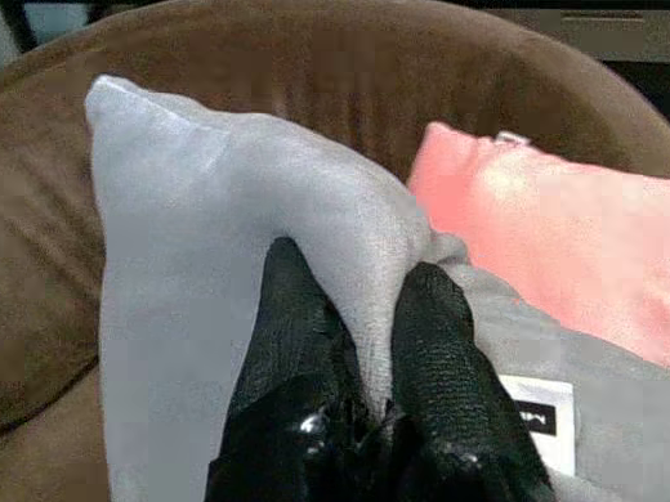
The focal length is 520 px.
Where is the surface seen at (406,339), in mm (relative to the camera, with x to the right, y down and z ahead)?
(8, 11, 64)

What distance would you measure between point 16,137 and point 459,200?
467 millimetres

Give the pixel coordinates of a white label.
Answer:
[535,421]

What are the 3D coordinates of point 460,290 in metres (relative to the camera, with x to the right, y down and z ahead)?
(0.017, 0.005, 0.072)

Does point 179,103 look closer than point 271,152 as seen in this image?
No

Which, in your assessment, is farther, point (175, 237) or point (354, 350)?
point (175, 237)

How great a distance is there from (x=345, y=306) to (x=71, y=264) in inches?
23.95

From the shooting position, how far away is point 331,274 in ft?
0.230

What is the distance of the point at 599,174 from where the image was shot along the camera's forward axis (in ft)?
1.333

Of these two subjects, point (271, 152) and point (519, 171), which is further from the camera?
point (519, 171)

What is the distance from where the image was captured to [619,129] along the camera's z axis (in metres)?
0.484

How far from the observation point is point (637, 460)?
4.06 inches

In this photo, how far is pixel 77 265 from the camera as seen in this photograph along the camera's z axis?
59.8cm

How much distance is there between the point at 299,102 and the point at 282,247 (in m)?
0.546

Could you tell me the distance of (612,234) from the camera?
381 mm

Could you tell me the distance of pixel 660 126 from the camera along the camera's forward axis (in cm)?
49.2

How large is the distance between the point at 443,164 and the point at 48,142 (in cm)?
42.5

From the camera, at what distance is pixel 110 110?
14.5 cm
